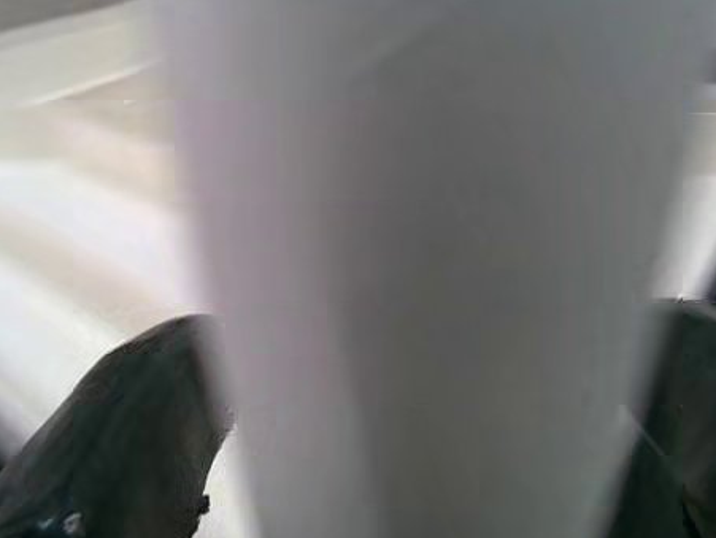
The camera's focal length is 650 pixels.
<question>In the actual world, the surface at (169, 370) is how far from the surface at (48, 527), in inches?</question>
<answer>~0.8 inches.</answer>
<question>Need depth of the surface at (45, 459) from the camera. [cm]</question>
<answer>~6.1 centimetres.</answer>
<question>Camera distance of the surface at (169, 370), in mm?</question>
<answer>~72 millimetres.</answer>
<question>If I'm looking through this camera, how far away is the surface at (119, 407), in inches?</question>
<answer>~2.6 inches.</answer>
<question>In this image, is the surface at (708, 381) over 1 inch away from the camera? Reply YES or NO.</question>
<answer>YES.</answer>
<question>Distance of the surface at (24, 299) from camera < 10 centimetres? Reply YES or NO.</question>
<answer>NO.</answer>
